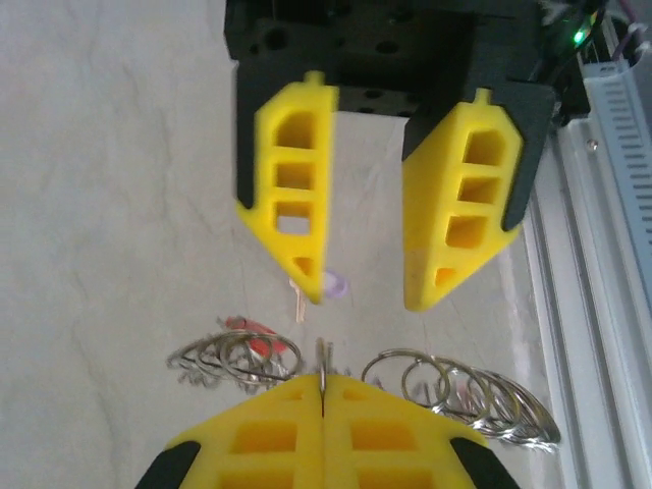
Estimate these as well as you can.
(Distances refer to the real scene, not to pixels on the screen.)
| est. distance the spot at (69,427) to the spot at (580,101) | 58 cm |
| est. distance the spot at (299,439) to the spot at (381,158) | 38 cm |
| est. distance the spot at (593,292) to the spot at (316,91) | 34 cm |
